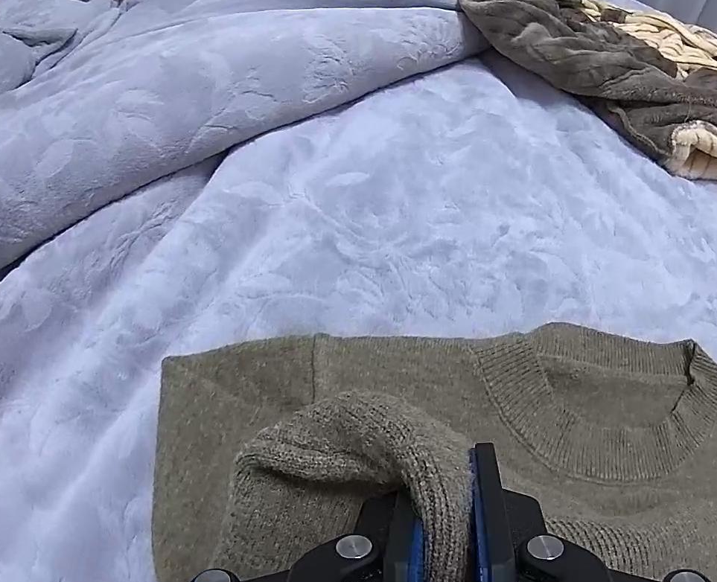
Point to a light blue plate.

can't see any light blue plate

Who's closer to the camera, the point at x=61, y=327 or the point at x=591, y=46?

the point at x=61, y=327

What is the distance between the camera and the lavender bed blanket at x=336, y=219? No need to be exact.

around 28 centimeters

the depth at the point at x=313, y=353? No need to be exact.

around 22 centimeters

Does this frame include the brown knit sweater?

yes

